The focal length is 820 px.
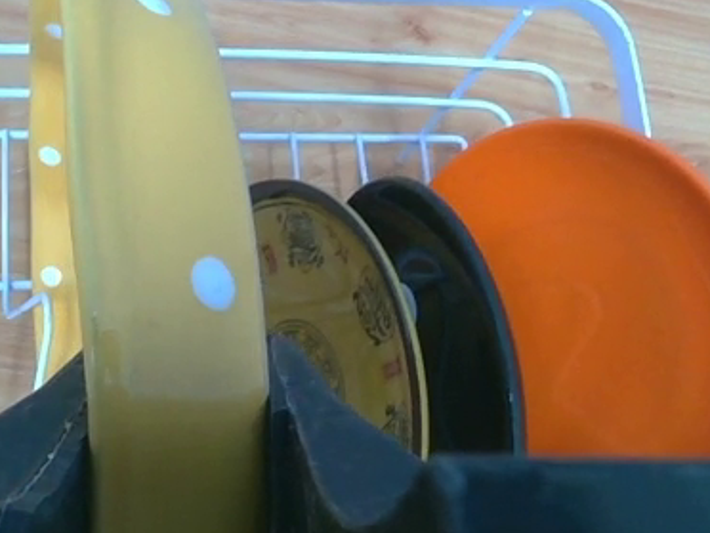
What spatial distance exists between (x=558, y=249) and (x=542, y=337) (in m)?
0.030

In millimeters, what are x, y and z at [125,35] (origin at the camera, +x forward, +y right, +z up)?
(102, -30, 30)

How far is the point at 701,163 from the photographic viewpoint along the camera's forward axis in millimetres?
455

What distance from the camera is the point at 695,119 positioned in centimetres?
46.0

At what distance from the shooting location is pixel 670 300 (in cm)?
27.0

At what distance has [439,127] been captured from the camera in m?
0.401

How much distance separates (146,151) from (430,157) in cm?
30.2

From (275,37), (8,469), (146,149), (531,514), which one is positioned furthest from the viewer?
(275,37)

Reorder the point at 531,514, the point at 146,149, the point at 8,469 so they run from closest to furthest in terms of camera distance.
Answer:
the point at 531,514 < the point at 8,469 < the point at 146,149

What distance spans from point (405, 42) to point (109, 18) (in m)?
0.321

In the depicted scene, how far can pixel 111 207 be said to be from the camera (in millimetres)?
94

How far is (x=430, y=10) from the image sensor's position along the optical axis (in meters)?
0.418

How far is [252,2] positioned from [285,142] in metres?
0.071

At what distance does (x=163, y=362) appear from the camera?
95 millimetres

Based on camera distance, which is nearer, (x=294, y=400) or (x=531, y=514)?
(x=531, y=514)

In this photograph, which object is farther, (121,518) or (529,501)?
(121,518)

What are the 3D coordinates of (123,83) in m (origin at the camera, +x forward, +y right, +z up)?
(0.100, -0.029, 0.023)

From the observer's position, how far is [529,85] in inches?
16.77

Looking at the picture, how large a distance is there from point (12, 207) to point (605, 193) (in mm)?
227

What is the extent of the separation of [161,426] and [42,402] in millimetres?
17

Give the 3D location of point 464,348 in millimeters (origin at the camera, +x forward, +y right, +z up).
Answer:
(228, 28, -22)

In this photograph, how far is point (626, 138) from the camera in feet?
0.885
